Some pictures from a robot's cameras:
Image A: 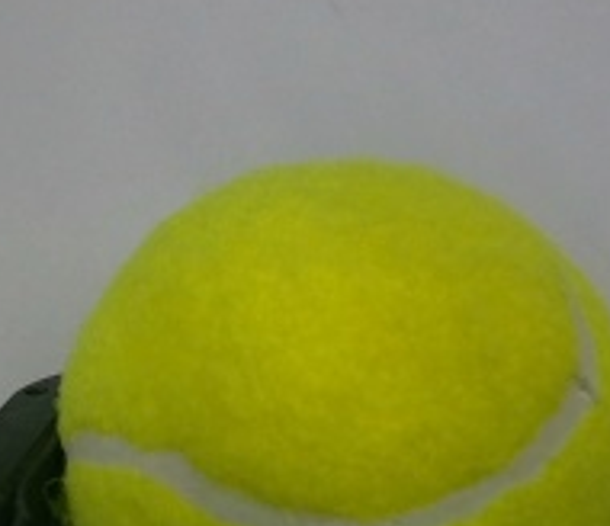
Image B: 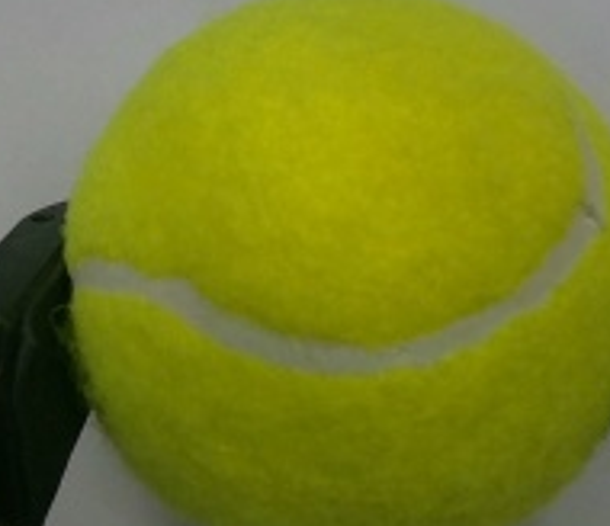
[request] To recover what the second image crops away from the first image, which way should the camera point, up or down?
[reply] up
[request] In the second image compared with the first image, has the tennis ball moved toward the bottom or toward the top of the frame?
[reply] toward the top
